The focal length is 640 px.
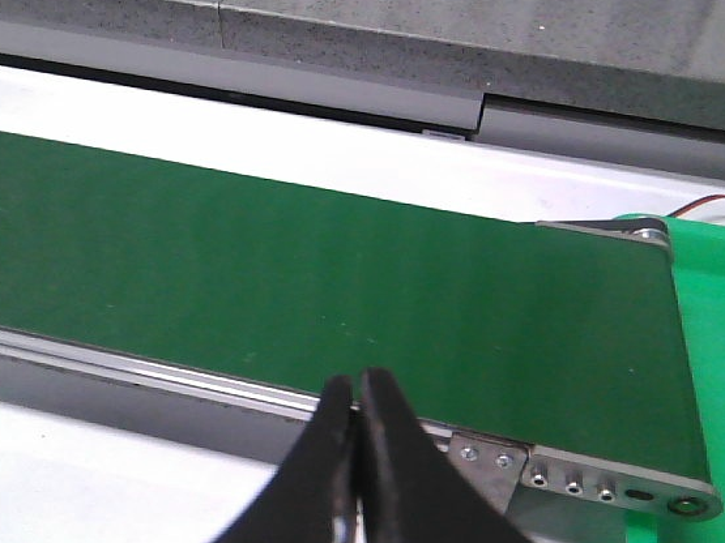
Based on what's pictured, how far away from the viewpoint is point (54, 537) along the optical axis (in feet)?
1.026

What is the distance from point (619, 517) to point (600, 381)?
0.078m

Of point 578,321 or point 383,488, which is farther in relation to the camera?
point 578,321

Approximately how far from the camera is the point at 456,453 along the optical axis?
29.5 centimetres

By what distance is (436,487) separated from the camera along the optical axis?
7.7cm

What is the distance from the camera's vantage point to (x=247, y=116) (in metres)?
0.578

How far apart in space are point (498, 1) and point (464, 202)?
0.191 metres

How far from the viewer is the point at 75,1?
539mm

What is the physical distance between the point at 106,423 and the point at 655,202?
17.01 inches

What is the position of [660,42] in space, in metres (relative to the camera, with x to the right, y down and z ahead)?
(0.240, -0.185, 0.519)

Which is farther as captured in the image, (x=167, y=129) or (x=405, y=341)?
(x=167, y=129)

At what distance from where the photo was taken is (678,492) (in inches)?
10.95

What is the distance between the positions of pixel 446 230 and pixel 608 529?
0.177m

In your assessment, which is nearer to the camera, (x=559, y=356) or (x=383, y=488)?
(x=383, y=488)

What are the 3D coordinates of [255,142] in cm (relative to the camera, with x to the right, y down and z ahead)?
(-9.3, -11.1, 55.1)

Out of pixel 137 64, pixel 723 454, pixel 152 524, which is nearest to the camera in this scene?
pixel 152 524

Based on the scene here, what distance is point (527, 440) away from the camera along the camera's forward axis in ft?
0.945

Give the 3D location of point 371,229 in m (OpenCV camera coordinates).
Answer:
(0.005, -0.025, 0.380)

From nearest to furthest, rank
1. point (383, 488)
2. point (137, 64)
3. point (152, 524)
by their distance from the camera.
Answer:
point (383, 488), point (152, 524), point (137, 64)

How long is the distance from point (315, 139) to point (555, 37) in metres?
0.214

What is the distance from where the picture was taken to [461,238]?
37.9 cm

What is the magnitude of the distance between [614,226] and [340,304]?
18.2cm

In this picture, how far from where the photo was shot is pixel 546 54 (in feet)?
1.620
